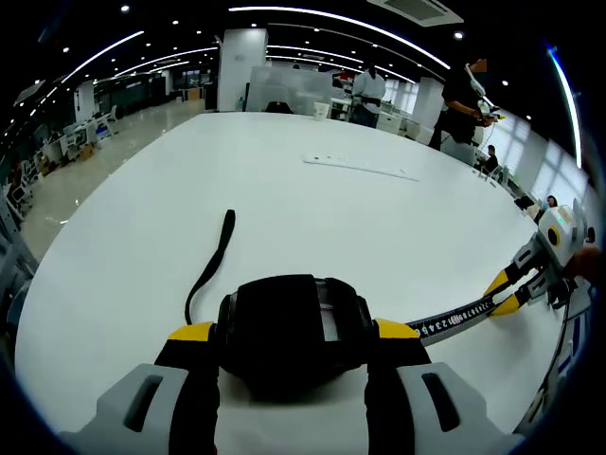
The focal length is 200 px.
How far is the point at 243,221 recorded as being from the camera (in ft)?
0.809

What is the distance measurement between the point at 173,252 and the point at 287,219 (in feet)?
0.484

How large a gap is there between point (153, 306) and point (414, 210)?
413 millimetres

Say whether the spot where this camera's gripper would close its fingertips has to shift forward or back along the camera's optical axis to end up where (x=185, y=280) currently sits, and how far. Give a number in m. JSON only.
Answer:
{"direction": "forward", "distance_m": 0.057}

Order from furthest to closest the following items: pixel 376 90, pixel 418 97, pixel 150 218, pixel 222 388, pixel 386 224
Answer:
1. pixel 418 97
2. pixel 376 90
3. pixel 386 224
4. pixel 150 218
5. pixel 222 388

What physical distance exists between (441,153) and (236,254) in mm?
1396

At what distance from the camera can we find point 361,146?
23.10 inches

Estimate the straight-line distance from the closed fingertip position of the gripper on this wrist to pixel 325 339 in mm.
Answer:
44

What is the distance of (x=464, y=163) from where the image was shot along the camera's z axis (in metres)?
1.019

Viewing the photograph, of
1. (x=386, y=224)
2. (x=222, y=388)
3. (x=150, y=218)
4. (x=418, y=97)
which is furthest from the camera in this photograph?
(x=418, y=97)

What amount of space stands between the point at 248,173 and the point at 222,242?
175 mm

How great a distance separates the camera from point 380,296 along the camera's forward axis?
188 mm

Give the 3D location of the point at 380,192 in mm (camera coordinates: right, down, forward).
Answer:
(157, -73, 358)

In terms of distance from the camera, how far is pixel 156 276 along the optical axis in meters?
0.167

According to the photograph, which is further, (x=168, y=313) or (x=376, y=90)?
(x=376, y=90)

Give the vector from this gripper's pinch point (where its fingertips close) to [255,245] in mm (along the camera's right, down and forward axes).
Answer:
(-51, -43, 105)

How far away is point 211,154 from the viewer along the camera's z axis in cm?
39.6

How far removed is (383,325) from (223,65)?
5429 millimetres

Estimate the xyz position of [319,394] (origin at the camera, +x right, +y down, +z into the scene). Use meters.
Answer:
(0.016, 0.124, 0.114)

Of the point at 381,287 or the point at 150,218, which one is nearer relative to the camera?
the point at 381,287

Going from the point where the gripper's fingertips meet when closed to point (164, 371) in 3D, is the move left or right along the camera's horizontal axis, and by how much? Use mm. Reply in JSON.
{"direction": "left", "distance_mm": 54}

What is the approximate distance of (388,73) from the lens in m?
4.278

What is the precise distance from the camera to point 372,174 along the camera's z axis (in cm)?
42.0

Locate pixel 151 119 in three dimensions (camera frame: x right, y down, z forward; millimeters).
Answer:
(-3232, -2457, 3033)

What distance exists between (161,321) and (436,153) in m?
1.338

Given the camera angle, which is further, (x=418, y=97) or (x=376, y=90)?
(x=418, y=97)

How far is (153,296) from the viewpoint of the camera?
0.494ft
